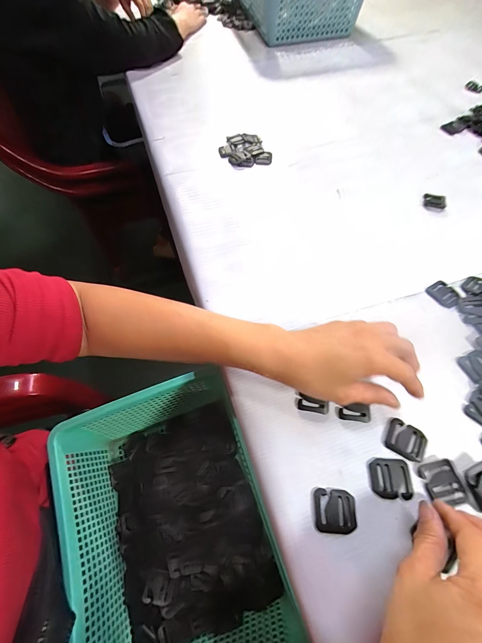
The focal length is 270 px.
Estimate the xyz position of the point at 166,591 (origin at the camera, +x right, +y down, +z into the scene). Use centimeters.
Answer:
(-8.8, 32.0, 32.6)

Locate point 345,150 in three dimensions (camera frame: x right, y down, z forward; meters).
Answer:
(0.188, -0.307, 0.494)

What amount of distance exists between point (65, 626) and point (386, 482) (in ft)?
1.076

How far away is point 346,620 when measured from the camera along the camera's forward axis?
0.653 ft

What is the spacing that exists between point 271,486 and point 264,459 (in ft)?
0.073

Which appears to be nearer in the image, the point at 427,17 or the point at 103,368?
the point at 103,368

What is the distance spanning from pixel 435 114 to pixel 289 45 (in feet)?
1.595

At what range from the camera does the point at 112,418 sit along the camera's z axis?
0.370 meters

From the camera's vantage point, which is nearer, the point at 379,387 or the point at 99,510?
the point at 379,387

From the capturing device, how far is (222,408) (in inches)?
16.66

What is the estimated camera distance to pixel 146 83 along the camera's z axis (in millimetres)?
621

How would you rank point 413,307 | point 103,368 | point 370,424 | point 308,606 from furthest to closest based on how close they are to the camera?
point 103,368, point 413,307, point 370,424, point 308,606

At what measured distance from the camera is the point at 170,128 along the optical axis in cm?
53.4

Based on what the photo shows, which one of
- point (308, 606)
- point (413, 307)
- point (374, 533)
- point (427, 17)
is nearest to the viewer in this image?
point (308, 606)

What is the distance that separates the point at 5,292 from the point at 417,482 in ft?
1.223

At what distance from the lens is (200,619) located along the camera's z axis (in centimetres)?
32.5

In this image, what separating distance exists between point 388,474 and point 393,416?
0.054 m

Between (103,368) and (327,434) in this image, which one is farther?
(103,368)

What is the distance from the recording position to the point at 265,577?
33.2cm

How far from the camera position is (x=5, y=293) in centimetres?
20.4

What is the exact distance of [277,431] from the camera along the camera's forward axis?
0.874 feet

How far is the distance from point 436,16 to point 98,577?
1.685m

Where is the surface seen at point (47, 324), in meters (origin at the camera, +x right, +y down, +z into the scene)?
(-0.155, 0.003, 0.221)
